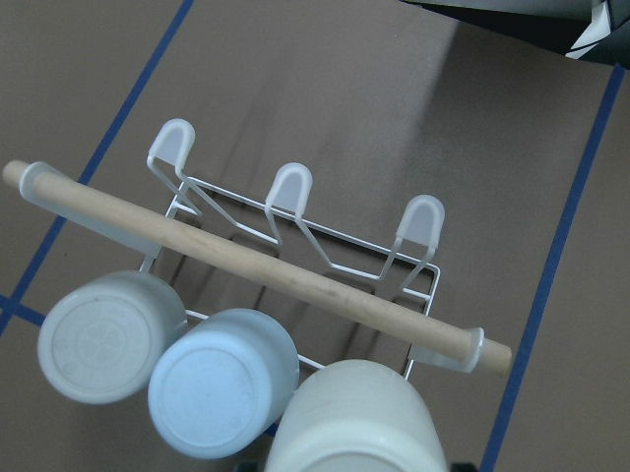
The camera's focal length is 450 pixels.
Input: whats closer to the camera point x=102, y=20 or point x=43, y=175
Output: point x=43, y=175
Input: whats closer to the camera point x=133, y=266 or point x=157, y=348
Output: point x=157, y=348
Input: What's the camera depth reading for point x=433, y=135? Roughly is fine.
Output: approx. 0.41 m
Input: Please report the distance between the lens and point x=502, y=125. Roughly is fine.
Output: approx. 0.41 m
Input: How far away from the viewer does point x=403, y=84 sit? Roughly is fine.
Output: approx. 0.42 m
